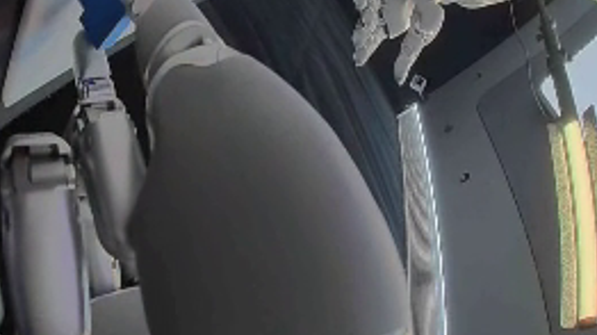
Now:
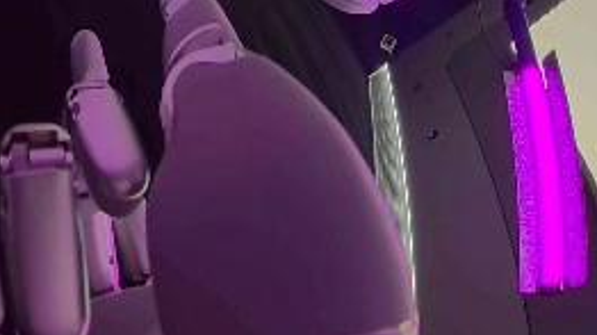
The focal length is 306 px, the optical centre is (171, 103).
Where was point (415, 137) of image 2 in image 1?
[447, 180]
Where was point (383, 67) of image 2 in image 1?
[413, 107]
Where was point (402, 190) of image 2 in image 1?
[433, 234]
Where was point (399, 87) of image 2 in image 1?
[430, 128]
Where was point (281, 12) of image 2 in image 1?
[322, 53]
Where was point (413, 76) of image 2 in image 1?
[443, 117]
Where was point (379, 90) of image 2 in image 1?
[409, 129]
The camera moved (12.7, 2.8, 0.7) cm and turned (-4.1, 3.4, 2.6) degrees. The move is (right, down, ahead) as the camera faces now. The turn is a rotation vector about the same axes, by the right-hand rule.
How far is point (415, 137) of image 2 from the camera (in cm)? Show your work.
Match in image 1: (447, 180)
Lens distortion: too large to triangulate
Depth ~ 158.7 cm
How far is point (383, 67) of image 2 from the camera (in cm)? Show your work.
Match in image 1: (413, 107)
Lens distortion: too large to triangulate
Depth ~ 230.3 cm
